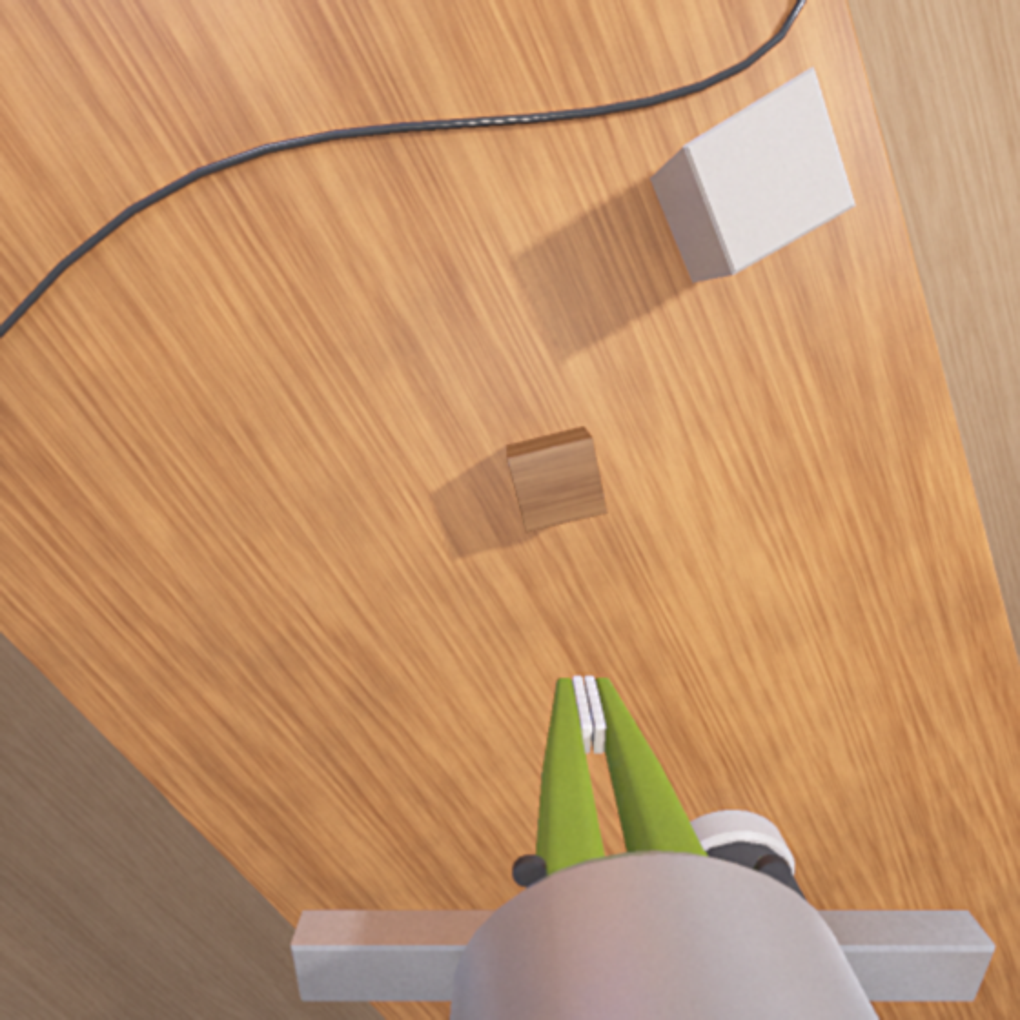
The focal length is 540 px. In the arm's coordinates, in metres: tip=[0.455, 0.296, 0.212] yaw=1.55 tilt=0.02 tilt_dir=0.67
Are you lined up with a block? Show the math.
Block: at (556, 478)
Going straight down, the gripper lands at: (543, 512)
Error right in the picture ~ 0.007 m
Error up in the picture ~ 0.018 m
Picture right, in the arm's axes = (cos(yaw), sin(yaw)) = (cos(1.55), sin(1.55)) = (0.021, 1.000)
Picture up, in the arm's axes = (-sin(yaw), cos(yaw)) = (-1.000, 0.021)
Move = error right * picture right + error up * picture up = 0.007 * (0.021, 1.000) + 0.018 * (-1.000, 0.021) = (-0.018, 0.007) m
Target = tip + move = (0.455, 0.296) + (-0.018, 0.007) = (0.437, 0.303) m
Distance to move = sqrt((-0.018)**2 + 0.007**2) = 0.019 m
Lined up (within 0.02 m)? 0.019 < 0.02, so yes
